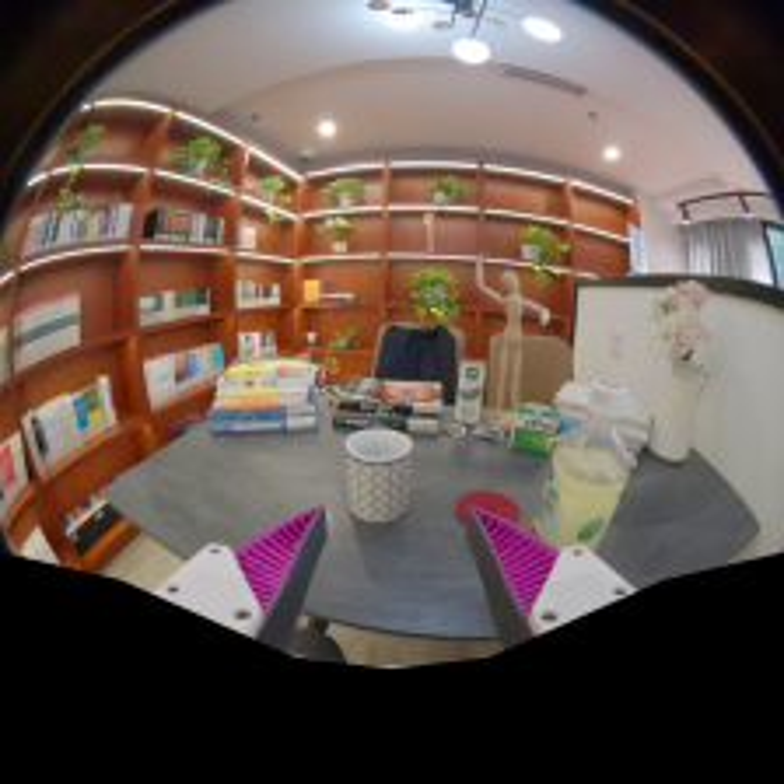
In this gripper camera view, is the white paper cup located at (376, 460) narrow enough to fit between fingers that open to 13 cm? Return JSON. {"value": true}
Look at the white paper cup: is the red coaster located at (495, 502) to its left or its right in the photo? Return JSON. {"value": "right"}
